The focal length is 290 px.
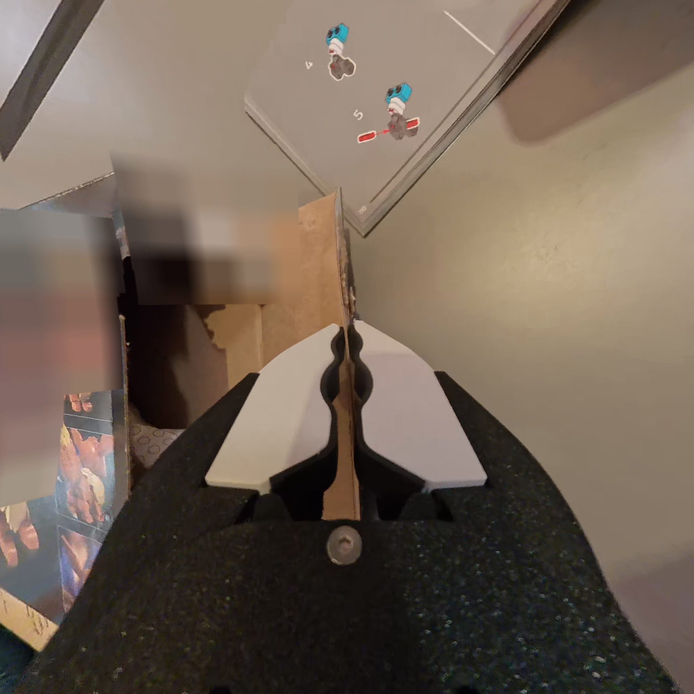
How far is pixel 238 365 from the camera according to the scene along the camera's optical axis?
0.657 ft

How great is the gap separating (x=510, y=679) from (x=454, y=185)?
174mm

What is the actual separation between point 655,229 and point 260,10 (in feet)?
0.844

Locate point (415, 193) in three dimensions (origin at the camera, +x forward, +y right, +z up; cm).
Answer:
(15.9, 3.7, 8.4)

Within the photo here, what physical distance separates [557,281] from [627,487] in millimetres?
98

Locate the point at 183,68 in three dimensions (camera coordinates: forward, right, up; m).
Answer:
(0.212, -0.119, 0.203)

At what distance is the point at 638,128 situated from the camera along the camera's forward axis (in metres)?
0.124

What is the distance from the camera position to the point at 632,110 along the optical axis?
124mm

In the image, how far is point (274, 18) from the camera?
0.183 meters

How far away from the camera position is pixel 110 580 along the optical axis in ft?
0.160

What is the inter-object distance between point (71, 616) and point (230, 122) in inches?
9.94

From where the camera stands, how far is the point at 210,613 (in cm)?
4.2

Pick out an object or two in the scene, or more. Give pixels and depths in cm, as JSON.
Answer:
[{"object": "opened lego box", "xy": [90, 450], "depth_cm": 14.5}, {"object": "grey instruction booklet", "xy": [360, 75], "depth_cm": 16.1}]

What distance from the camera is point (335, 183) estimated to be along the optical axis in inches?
6.83

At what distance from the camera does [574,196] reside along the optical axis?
5.24 inches

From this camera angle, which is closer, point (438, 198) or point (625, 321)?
point (625, 321)

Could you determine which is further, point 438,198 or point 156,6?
point 156,6

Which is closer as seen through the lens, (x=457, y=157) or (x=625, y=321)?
(x=625, y=321)
